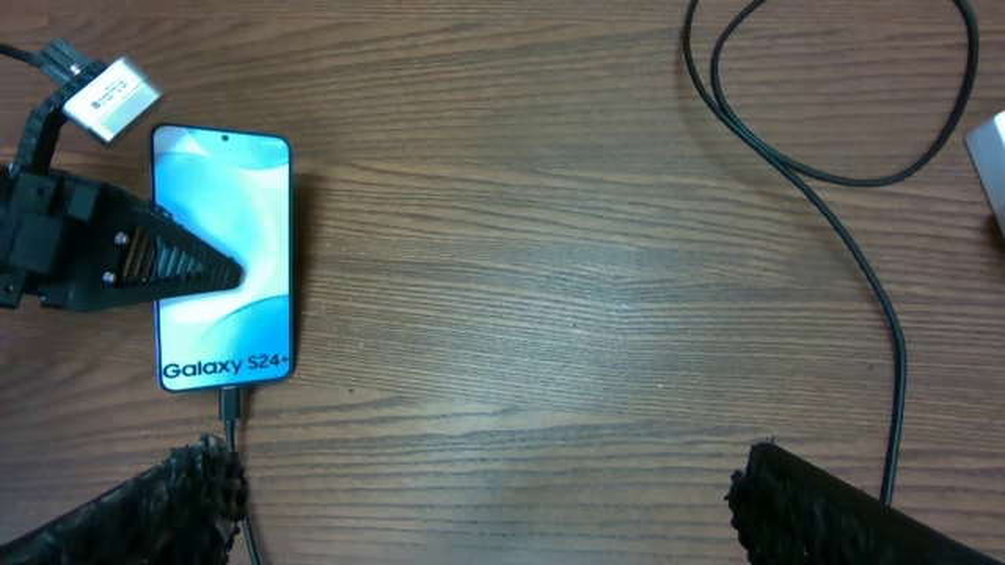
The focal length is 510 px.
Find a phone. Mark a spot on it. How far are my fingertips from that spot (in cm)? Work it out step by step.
Where the fingertips would meet: at (496, 467), depth ~ 9.5 cm
Phone: at (222, 174), depth ~ 30.1 cm
Ahead = object depth - fingertip depth = 30.1 - 9.5 = 20.6 cm
Right of the fingertips ~ -16.4 cm
Down from the fingertips ~ -9.7 cm
Distance = sqrt(ahead**2 + right**2 + down**2) = sqrt(20.6**2 + (-16.4)**2 + (-9.7)**2) = 28.1 cm
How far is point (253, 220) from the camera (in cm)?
31.0
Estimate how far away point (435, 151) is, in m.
0.369
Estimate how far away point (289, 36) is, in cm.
40.5
